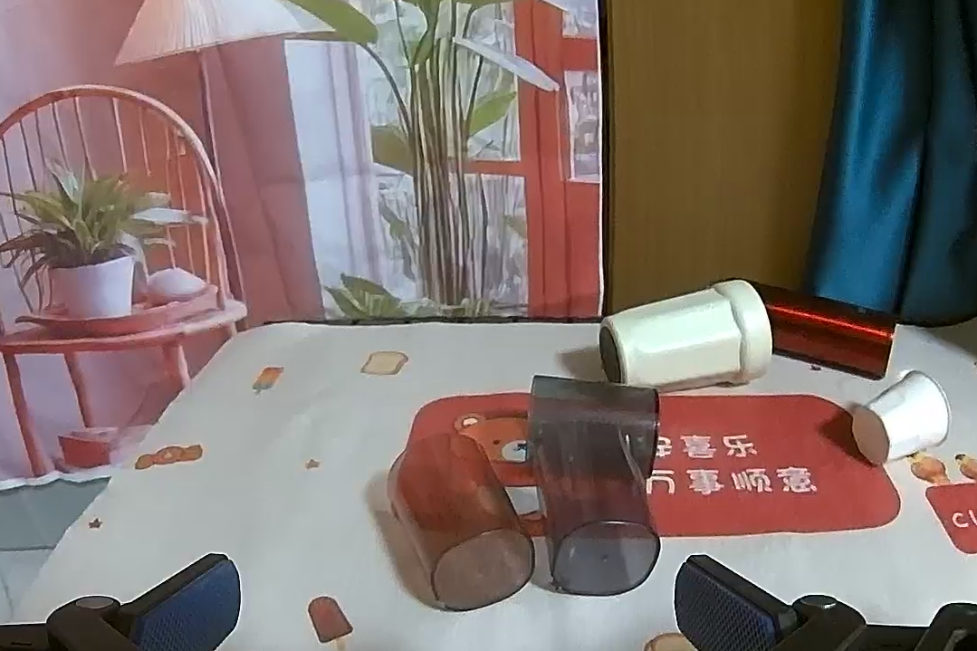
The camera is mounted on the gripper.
Would cropping away the left half of the photo leave the shiny red cylinder cup at (828, 330) in it?
(A) no (B) yes
(B) yes
Reading this image like a line of Arabic text, which would you reach first, the smoky grey cup at (592, 484) or the shiny red cylinder cup at (828, 330)?
(A) the smoky grey cup (B) the shiny red cylinder cup
(B) the shiny red cylinder cup
If a robot used the smoky grey cup at (592, 484)'s position as its estimate of where the small white paper cup at (905, 416) is, which way would that estimate be off in the image, right or left?
(A) right (B) left
(B) left
If someone looked at this image through the back of the sheet, on which side of the small white paper cup at (905, 416) would they see the large white cup at (687, 335), right or left?
(A) right (B) left
(A) right
Which of the image's two halves, right or left, should you print if you want the large white cup at (687, 335) in the print?
(A) left (B) right
(B) right
